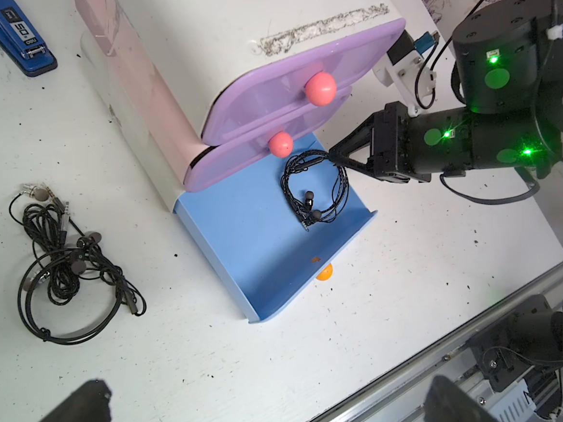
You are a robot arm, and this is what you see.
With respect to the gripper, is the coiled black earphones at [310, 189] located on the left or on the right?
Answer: right
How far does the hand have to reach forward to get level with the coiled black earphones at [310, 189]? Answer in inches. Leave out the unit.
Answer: 13.5
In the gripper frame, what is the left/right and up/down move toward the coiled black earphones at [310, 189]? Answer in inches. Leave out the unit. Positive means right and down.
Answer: (2.3, 3.5)
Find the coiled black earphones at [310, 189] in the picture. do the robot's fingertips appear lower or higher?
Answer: lower
